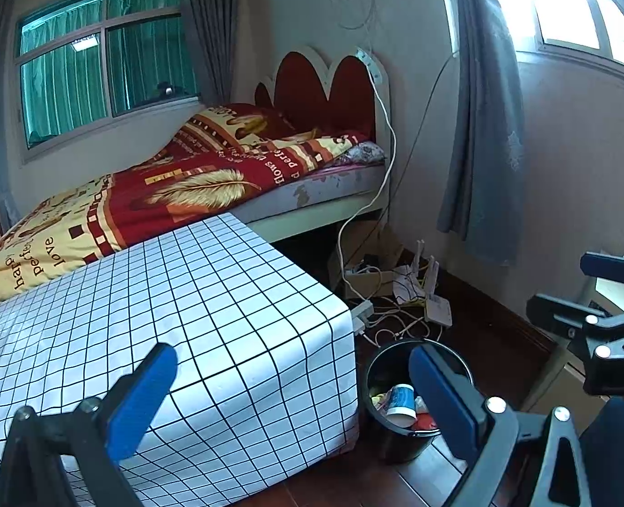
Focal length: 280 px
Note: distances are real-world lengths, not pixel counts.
Q: Distance, the point at x=135, y=392 to the point at x=384, y=308?
A: about 101.9 cm
Q: In this image, which is closer: the point at x=332, y=477 or the point at x=384, y=308?
A: the point at x=332, y=477
Q: Check the photo: how much farther is the point at x=242, y=32 than the point at x=498, y=181?
A: about 111.3 cm
Q: How far is it from the point at x=242, y=32 over to the point at x=71, y=259?
A: about 222.4 cm
Q: Along the viewing direction, how far away is the point at x=191, y=341?
A: about 34.9 cm
Q: how far is it the point at x=191, y=341 to the point at x=332, y=477
A: about 49.1 cm
Q: Give the depth of the point at x=135, y=392 relative to the camera.
A: about 7.5 cm
